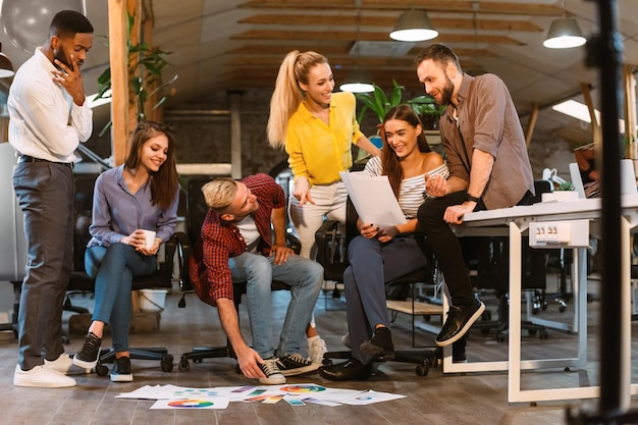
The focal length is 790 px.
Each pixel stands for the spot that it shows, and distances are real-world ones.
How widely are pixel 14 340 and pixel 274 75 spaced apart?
9.75 meters

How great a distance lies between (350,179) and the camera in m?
3.00

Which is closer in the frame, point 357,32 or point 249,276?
point 249,276

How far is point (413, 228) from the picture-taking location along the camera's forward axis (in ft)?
10.7

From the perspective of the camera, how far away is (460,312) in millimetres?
2912

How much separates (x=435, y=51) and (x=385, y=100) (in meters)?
2.64

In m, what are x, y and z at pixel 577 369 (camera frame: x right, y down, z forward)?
(1.10, 0.67, 3.39)

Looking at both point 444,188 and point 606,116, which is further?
point 444,188

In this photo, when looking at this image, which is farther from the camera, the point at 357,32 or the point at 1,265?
the point at 357,32

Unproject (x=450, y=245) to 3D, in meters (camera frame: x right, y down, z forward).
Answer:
(0.50, 0.12, 2.99)

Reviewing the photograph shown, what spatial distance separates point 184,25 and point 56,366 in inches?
258

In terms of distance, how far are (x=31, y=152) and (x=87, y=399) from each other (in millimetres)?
988

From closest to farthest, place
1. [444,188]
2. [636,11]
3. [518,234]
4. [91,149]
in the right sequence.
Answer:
1. [518,234]
2. [444,188]
3. [636,11]
4. [91,149]

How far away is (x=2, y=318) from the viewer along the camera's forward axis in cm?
516

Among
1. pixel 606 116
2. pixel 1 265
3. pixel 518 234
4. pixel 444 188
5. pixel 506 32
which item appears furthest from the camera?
pixel 506 32

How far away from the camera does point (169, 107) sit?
48.0 ft

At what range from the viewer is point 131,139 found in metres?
3.54

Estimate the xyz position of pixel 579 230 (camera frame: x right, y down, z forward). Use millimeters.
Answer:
(741, 52, 2260)

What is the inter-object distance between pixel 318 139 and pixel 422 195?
54 centimetres

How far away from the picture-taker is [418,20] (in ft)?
22.5

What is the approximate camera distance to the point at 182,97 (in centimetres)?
1404

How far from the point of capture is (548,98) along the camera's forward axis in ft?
45.1

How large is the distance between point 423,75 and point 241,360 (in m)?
1.32
